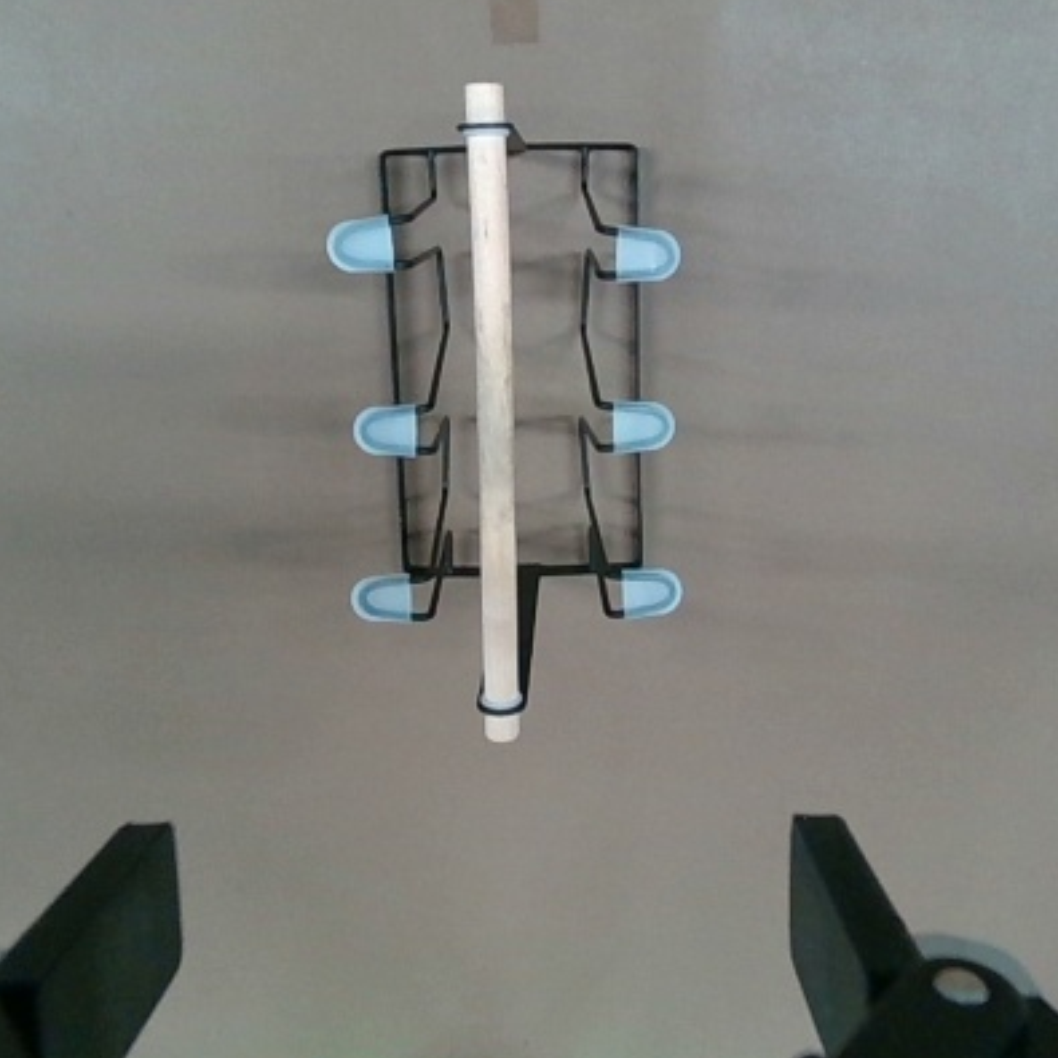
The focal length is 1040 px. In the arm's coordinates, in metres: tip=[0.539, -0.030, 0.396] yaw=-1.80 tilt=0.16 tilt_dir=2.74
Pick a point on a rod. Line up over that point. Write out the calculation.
Rod: at (483, 100)
Where the gripper would land: (555, 378)
Offset right in the picture: about -0.019 m
Offset up in the picture: about 0.131 m
Picture right, in the arm's axes = (cos(yaw), sin(yaw)) = (cos(-1.80), sin(-1.80)) = (-0.227, -0.974)
Picture up, in the arm's axes = (-sin(yaw), cos(yaw)) = (0.974, -0.227)
Move = offset right * picture right + offset up * picture up = -0.019 * (-0.227, -0.974) + 0.131 * (0.974, -0.227) = (0.132, -0.011) m
New position = tip + move = (0.539, -0.030) + (0.132, -0.011) = (0.671, -0.041) m
Distance to move = sqrt(0.132^2 + (-0.011)^2) = 0.132 m
Lined up before moving (within 0.02 m)? 0.132 >= 0.02, so no
